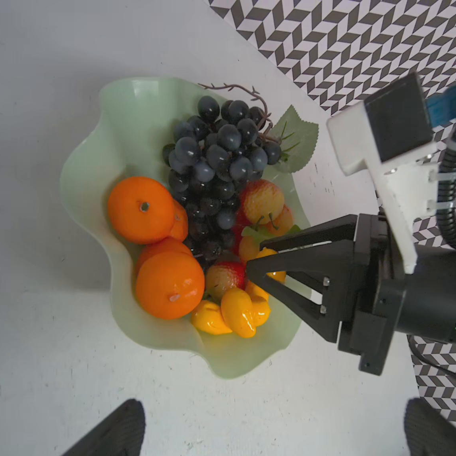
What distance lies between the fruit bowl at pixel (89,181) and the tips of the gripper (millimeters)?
146
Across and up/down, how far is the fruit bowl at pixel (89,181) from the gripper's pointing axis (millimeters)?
99 to the left and 53 up
